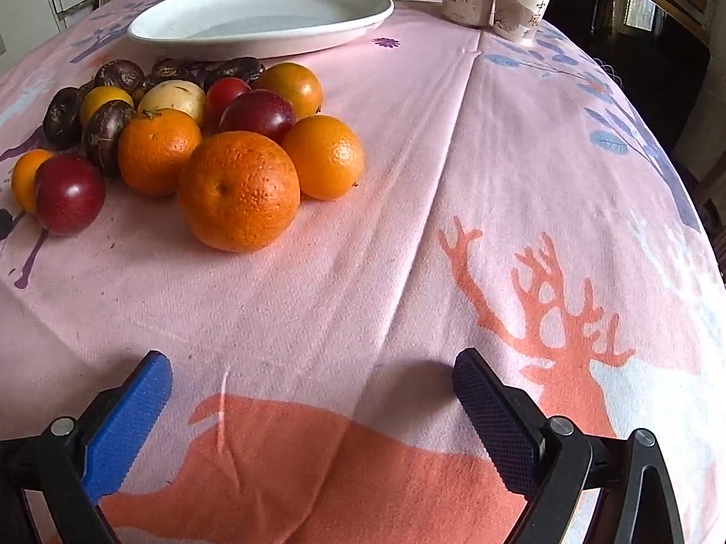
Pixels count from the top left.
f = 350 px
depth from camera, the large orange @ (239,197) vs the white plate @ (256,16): closer
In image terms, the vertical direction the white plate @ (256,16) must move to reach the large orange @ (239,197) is down.
